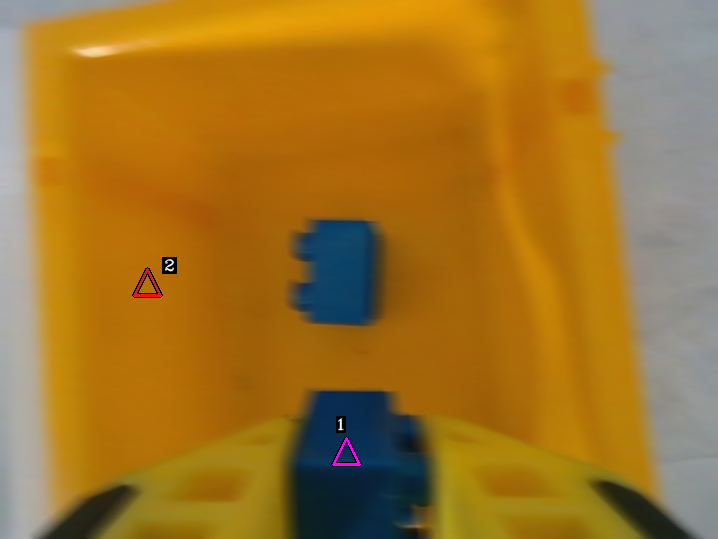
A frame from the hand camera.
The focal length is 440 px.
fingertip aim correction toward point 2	Left 5.8 cm, up 1.7 cm.
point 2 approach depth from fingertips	3.8 cm.
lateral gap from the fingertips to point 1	Left 0.3 cm.
